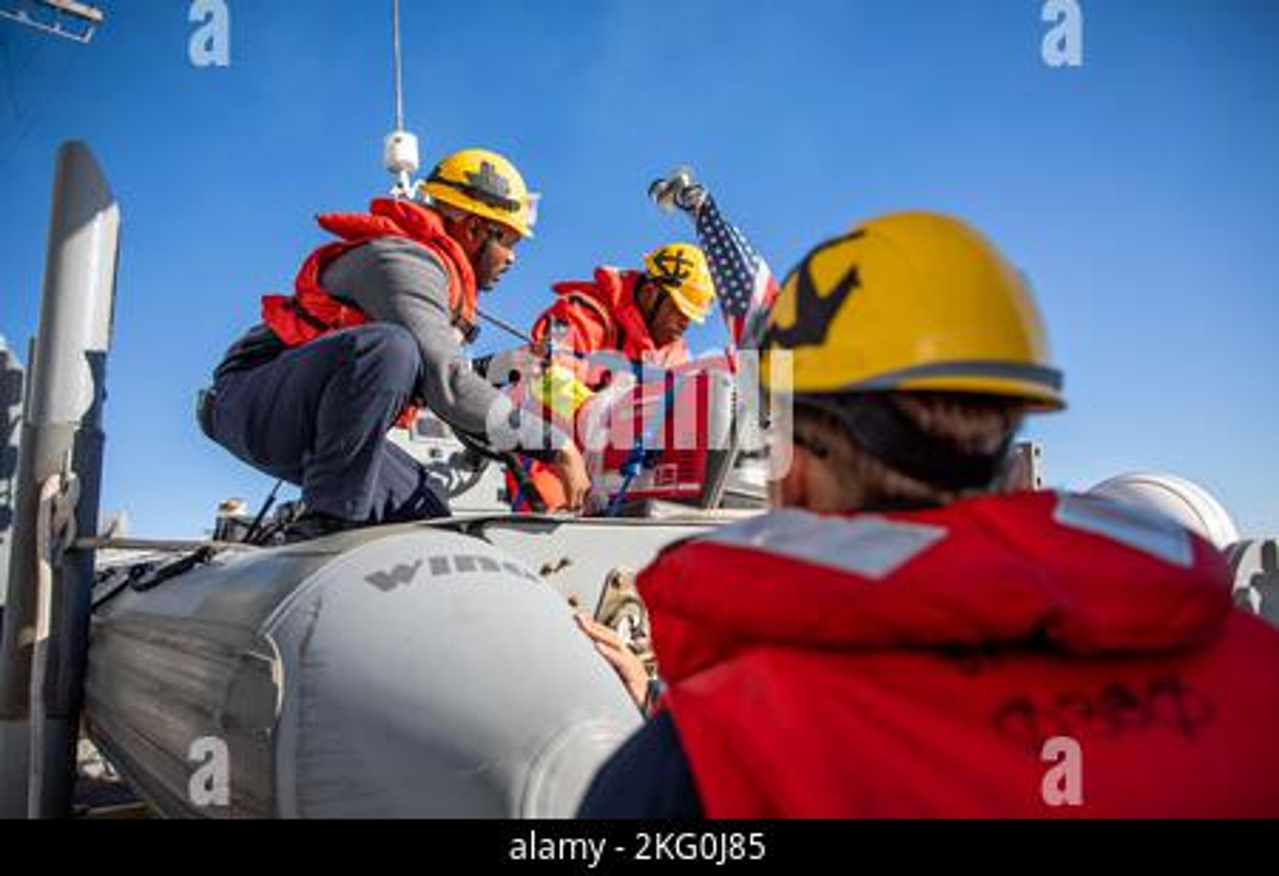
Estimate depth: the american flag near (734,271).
about 11.4 ft

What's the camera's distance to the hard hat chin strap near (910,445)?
about 4.3 ft

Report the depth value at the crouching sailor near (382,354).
about 7.8 ft

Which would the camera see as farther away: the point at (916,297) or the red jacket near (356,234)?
the red jacket near (356,234)

